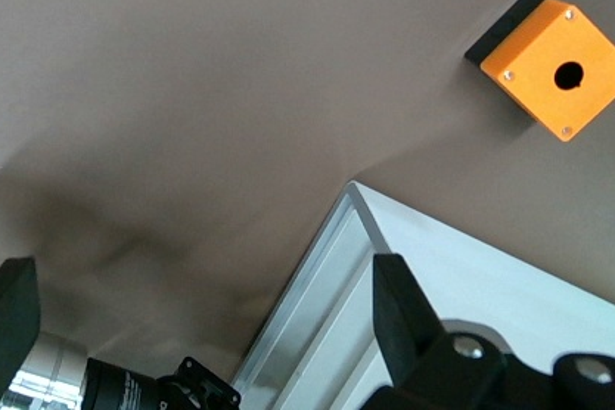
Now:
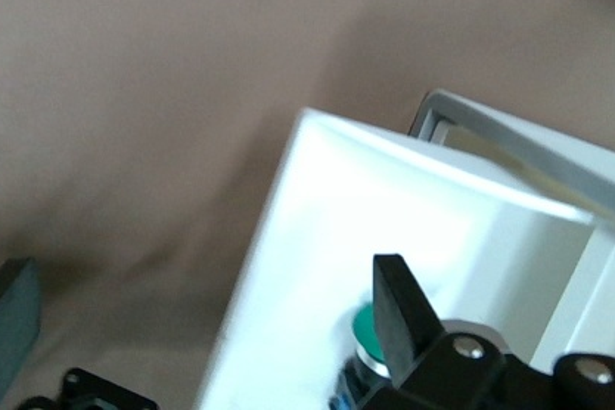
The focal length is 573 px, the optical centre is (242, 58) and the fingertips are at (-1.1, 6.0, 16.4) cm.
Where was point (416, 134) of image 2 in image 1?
[332, 215]
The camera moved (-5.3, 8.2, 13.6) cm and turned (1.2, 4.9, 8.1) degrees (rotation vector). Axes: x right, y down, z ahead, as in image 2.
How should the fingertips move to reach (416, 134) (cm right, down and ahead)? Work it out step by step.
In image 1: (332, 215)
Lens distortion: small
With the camera's turn undone = (332, 215) rotated by (-1.2, -4.9, -8.1) degrees = (305, 215)
Disparity in x = 305 - 416 = -111 px
Pixels from centre = 305 - 242 = 63 px
Depth = (focal length · move right - pixels from centre · move ahead) / disparity = (573 · (-5.3) - 63 · 13.6) / (-111) = (-3036.9 - 856.8) / (-111) = -3893.7 / (-111) = 35.1 cm
Right of the camera = (x - centre x) · depth / focal length = (416 - 242) · 35.1 / 573 = 10.7 cm
Down from the camera = (y - centre y) · depth / focal length = (134 - 58) · 35.1 / 573 = 4.7 cm
From the fingertips = (right, down, depth) - fingertips = (10.7, 4.7, 35.1) - (-1.1, 6.0, 16.4) = (11.8, -1.3, 18.7) cm
Between the fingers? no
